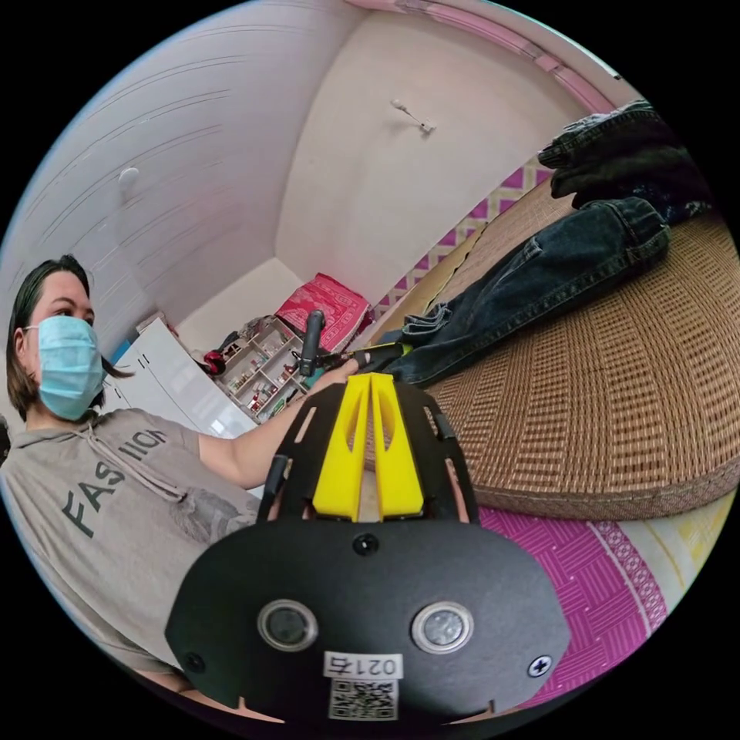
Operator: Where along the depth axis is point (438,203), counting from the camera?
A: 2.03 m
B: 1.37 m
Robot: A
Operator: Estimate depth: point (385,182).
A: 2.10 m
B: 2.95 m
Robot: A
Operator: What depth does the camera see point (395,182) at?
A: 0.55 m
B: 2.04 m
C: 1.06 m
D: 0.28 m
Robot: B
